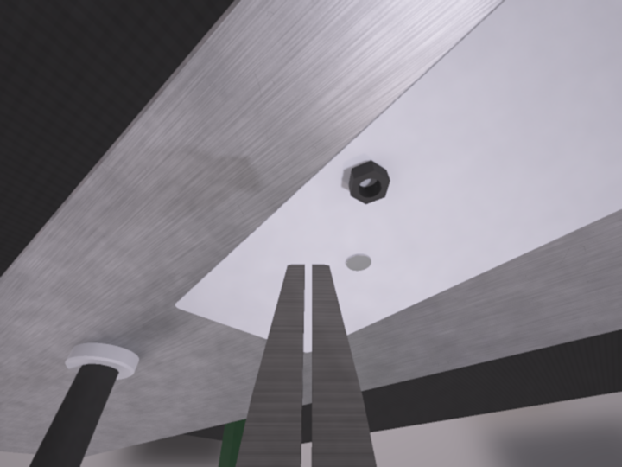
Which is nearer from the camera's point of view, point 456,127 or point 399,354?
point 456,127

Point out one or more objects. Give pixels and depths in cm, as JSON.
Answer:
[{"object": "coin", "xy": [358, 262], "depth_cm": 28.0}, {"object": "nut", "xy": [372, 189], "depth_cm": 21.2}]

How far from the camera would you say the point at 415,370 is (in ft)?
1.67

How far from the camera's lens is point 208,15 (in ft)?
2.27

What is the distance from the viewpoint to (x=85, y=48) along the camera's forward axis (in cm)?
73.5

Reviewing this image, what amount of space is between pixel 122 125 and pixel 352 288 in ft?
3.06

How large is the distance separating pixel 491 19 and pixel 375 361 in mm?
462

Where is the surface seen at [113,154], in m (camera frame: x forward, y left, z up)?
(0.196, 0.135, 0.054)

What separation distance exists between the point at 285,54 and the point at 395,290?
10.01 inches

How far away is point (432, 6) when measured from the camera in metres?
0.14

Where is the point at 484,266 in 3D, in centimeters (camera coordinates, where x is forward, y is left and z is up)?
(29.2, -17.7, -3.4)

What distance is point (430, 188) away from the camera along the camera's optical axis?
0.721ft

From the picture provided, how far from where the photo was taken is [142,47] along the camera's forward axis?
0.74 m

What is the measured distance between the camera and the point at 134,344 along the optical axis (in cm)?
41.1

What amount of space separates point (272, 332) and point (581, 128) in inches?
9.22

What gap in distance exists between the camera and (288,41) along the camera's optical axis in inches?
5.94

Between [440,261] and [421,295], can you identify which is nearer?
[440,261]

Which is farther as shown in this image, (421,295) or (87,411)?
(87,411)
